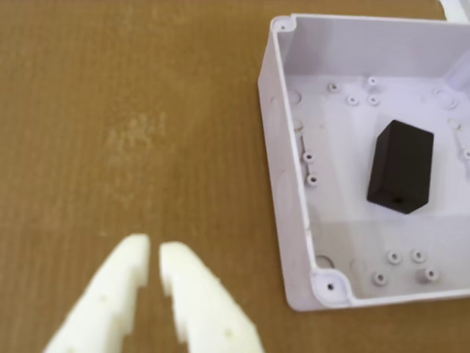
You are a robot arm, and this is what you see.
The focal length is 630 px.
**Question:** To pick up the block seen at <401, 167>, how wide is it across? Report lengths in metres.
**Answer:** 0.024 metres

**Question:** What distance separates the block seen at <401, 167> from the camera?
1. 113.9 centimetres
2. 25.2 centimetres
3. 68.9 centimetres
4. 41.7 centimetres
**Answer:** 2

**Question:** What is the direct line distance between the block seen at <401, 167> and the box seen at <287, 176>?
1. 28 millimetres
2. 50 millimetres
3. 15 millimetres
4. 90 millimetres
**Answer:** 2

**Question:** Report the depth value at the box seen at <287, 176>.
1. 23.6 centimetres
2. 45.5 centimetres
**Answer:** 1

